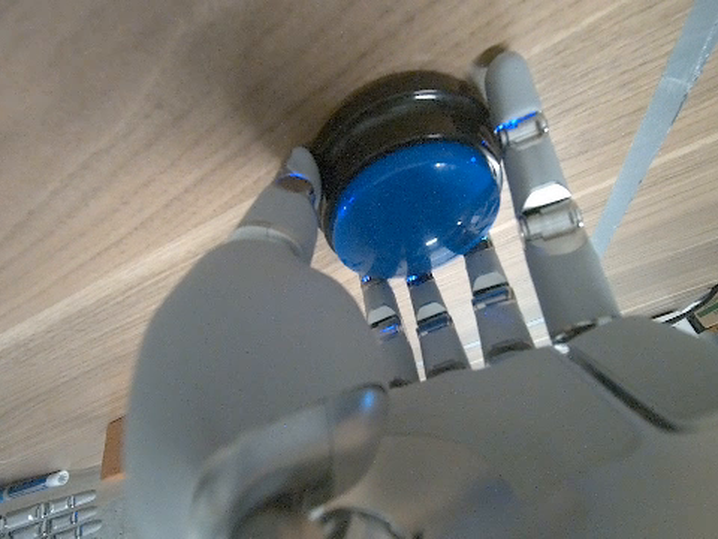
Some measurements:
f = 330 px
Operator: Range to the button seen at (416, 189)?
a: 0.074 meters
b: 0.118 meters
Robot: b
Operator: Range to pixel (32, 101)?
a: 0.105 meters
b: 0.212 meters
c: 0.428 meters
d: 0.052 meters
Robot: a
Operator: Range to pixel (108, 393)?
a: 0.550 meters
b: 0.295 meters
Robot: b
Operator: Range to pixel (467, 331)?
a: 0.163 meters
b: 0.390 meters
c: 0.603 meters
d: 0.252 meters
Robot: b
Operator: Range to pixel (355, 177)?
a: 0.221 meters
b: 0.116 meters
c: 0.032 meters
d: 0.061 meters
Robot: b
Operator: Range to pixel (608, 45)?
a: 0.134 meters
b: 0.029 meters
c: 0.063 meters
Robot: a
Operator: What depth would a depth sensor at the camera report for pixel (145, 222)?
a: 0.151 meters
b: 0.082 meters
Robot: a
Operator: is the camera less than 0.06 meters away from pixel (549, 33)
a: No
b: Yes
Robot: a
